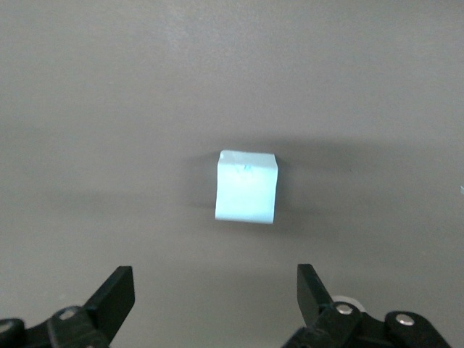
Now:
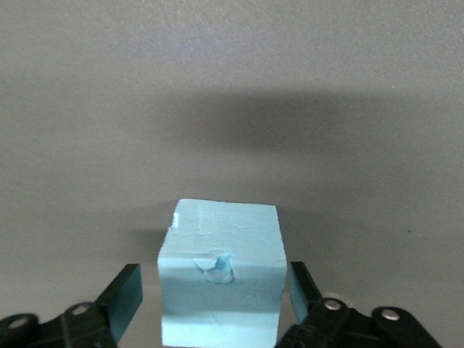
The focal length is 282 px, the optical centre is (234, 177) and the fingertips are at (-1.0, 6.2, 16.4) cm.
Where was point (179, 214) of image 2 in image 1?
[223, 155]
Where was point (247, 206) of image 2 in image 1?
[258, 153]
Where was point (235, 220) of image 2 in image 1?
[253, 156]
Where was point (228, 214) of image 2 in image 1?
[248, 156]
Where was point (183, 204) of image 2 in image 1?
[224, 152]
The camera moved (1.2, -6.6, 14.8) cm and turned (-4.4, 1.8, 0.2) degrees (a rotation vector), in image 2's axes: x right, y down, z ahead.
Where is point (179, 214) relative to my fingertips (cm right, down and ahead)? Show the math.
Match in image 1: (223, 155)
Lens distortion: small
With the camera's turn undone = (223, 155) rotated by (4.4, -1.8, -0.2) degrees = (214, 133)
Parallax in y = 133 - 214 = -81 px
Pixels from centre = 133 - 177 = -44 px
Depth = (focal length × move down - pixels from centre × move ahead) / parallax = (282 × (-6.6) - (-44) × 14.8) / (-81) = (-1861.2 - (-651.2)) / (-81) = -1210 / (-81) = 14.9 cm
Right of the camera = (x - centre x) × depth / focal length = (179 - 234) × 14.9 / 282 = -2.9 cm
Down from the camera = (y - centre y) × depth / focal length = (214 - 177) × 14.9 / 282 = 2.0 cm
From the fingertips = (right, down, depth) - fingertips = (-2.9, 2.0, 14.9) - (-1.0, 6.2, 16.4) = (-1.9, -4.2, -1.5) cm
Is that point where the fingertips would close? no
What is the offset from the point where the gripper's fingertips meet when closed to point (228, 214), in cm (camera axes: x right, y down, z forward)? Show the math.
Match in image 1: (248, 156)
Lens distortion: small
With the camera's turn undone = (248, 156) rotated by (4.4, -1.8, -0.2) degrees = (239, 134)
Parallax in y = 134 - 214 = -80 px
Pixels from centre = 134 - 177 = -43 px
Depth = (focal length × move down - pixels from centre × move ahead) / parallax = (282 × (-6.6) - (-43) × 14.8) / (-80) = (-1861.2 - (-636.4)) / (-80) = -1224.8 / (-80) = 15.3 cm
Right of the camera = (x - centre x) × depth / focal length = (228 - 234) × 15.3 / 282 = -0.3 cm
Down from the camera = (y - centre y) × depth / focal length = (214 - 177) × 15.3 / 282 = 2.0 cm
From the fingertips = (right, down, depth) - fingertips = (-0.3, 2.0, 15.3) - (-1.0, 6.2, 16.4) = (0.7, -4.2, -1.1) cm
Is that point where the fingertips would close? no
